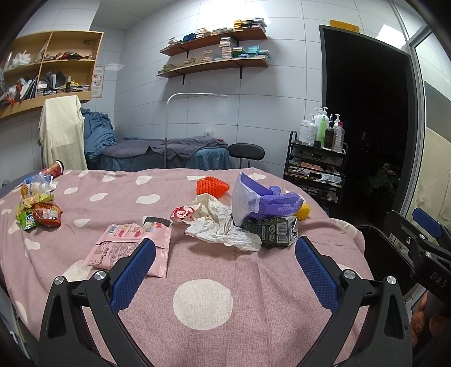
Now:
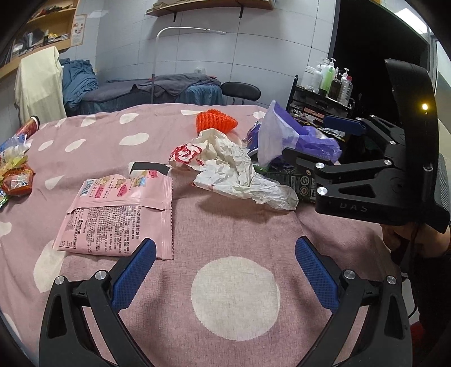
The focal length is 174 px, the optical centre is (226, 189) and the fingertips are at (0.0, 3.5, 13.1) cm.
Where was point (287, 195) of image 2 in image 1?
[252, 240]
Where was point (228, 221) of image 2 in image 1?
[207, 258]
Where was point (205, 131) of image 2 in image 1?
[200, 195]
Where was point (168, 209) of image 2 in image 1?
[167, 248]
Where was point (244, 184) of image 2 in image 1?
[220, 233]
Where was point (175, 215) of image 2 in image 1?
[172, 253]
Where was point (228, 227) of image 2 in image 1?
[206, 262]
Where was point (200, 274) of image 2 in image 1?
[181, 287]
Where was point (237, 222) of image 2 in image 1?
[214, 259]
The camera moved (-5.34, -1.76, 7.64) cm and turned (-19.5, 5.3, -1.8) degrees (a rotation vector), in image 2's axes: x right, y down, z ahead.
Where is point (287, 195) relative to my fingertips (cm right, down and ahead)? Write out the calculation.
In image 1: (252, 240)
Lens distortion: small
Without the rotation = (252, 240) rotated by (19.5, -5.3, 1.8) degrees = (234, 180)
Parallax in x = 234 − 287 = -53 px
Pixels from centre = 234 − 226 = 8 px
Depth = (focal length × move right − pixels from centre × move ahead) / parallax = (174 × (-5.34) − 8 × 7.64) / (-53) = (-929.16 − 61.12) / (-53) = -990.28 / (-53) = 18.7 cm
Right of the camera ≈ 6.9 cm
Down from the camera ≈ 0.6 cm
From the fingertips = (right, down, depth) − fingertips = (6.9, 0.6, 18.7) − (0.0, 3.5, 13.1) = (6.9, -2.9, 5.6) cm
Between the fingers? no
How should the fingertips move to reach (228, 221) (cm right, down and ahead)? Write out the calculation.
In image 1: (207, 258)
Lens distortion: small
Without the rotation = (207, 258) rotated by (19.5, -5.3, 1.8) degrees = (191, 195)
Parallax in x = 191 − 228 = -37 px
Pixels from centre = 191 − 226 = -35 px
Depth = (focal length × move right − pixels from centre × move ahead) / parallax = (174 × (-5.34) − (-35) × 7.64) / (-37) = (-929.16 − (-267.4)) / (-37) = -661.76 / (-37) = 17.9 cm
Right of the camera = (x − centre x) × depth / focal length = (228 − 226) × 17.9 / 174 = 0.2 cm
Down from the camera = (y − centre y) × depth / focal length = (221 − 189) × 17.9 / 174 = 3.3 cm
From the fingertips = (right, down, depth) − fingertips = (0.2, 3.3, 17.9) − (0.0, 3.5, 13.1) = (0.2, -0.2, 4.8) cm
Between the fingers? no
